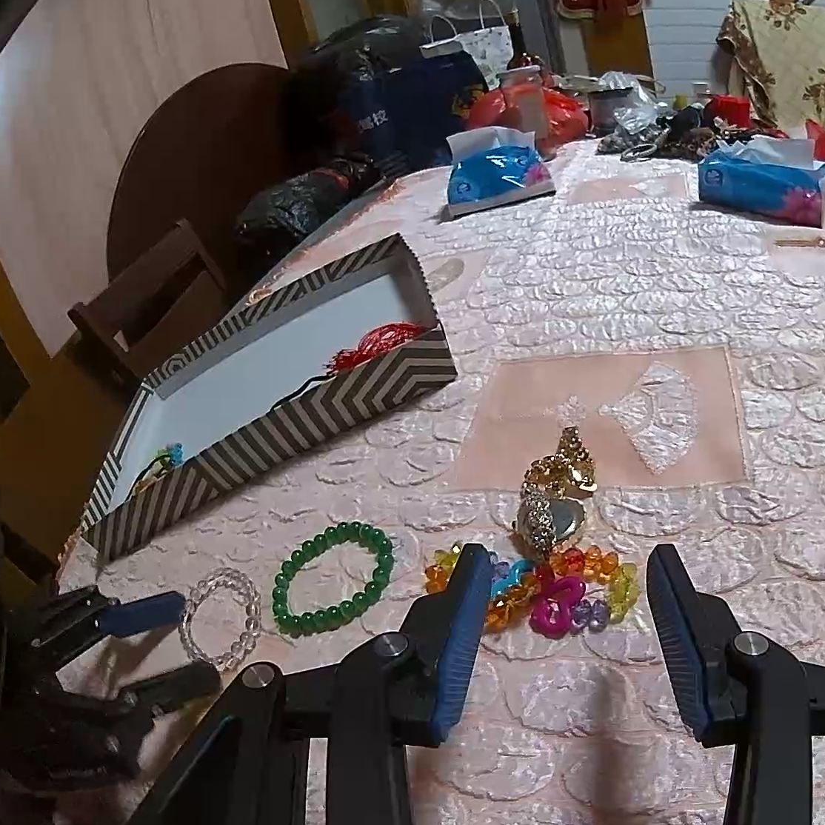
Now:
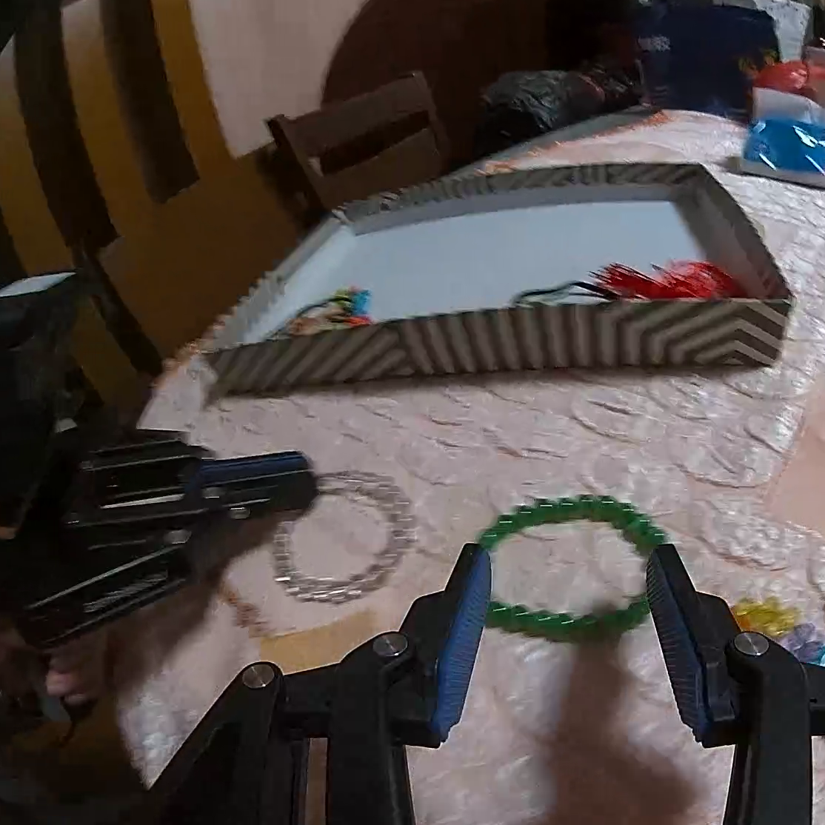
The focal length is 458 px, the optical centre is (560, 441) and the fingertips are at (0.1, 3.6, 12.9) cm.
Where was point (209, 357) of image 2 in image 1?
[87, 537]
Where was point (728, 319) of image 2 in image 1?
[398, 363]
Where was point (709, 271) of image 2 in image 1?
[393, 329]
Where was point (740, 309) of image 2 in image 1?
[402, 352]
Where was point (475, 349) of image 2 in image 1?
[248, 459]
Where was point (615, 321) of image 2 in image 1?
[322, 400]
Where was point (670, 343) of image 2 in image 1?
[368, 398]
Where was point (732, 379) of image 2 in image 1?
[424, 403]
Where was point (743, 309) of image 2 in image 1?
[404, 351]
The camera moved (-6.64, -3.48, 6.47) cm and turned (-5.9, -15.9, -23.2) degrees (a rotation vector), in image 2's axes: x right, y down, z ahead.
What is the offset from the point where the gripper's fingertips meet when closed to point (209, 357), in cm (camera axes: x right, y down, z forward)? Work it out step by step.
Same point in image 1: (87, 537)
Lens distortion: too large to triangulate
Estimated depth ≈ 21.5 cm
Right of the camera ≈ -21.4 cm
Down from the camera ≈ -5.1 cm
Offset = (right, down, depth) − fingertips = (-21.4, -5.1, 21.5) − (0.1, 3.6, 12.9) = (-21.5, -8.7, 8.6) cm
Between the fingers? no
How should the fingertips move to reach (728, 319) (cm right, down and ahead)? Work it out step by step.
Same point in image 1: (398, 363)
Lens distortion: too large to triangulate
Estimated depth ≈ 18.1 cm
Right of the camera ≈ 7.2 cm
Down from the camera ≈ -5.2 cm
Offset = (right, down, depth) − fingertips = (7.2, -5.2, 18.1) − (0.1, 3.6, 12.9) = (7.1, -8.8, 5.2) cm
Between the fingers? no
